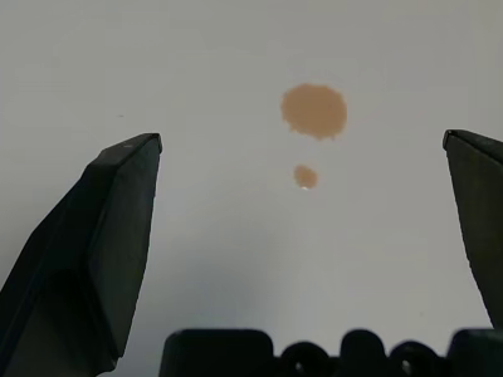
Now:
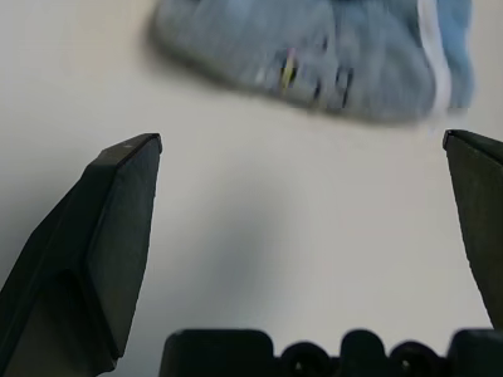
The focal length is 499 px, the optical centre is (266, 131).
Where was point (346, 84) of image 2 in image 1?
moved
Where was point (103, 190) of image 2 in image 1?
on the gripper
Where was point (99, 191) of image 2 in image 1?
on the gripper
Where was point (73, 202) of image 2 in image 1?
on the gripper
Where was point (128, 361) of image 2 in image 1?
out of view
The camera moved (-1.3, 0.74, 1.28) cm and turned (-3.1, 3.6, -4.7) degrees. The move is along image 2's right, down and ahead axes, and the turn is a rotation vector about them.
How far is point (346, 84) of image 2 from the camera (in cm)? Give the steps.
Match in image 1: it moved, so can't triangulate
Depth ≈ 24.5 cm
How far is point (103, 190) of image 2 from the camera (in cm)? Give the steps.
Match in image 1: it moves with the camera, so can't triangulate
Depth ≈ 9.6 cm
